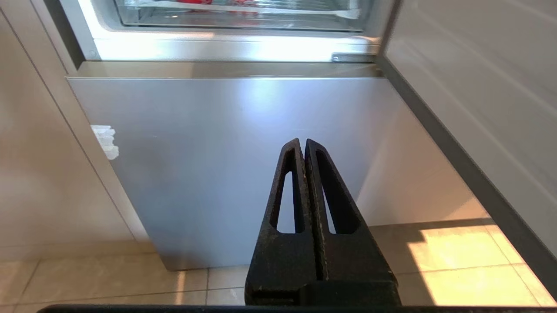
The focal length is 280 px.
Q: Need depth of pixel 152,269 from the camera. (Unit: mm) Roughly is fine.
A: 1030 millimeters
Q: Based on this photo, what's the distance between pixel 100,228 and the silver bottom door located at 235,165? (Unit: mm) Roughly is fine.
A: 589 millimeters
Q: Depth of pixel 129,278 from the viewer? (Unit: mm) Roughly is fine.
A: 1005 millimeters
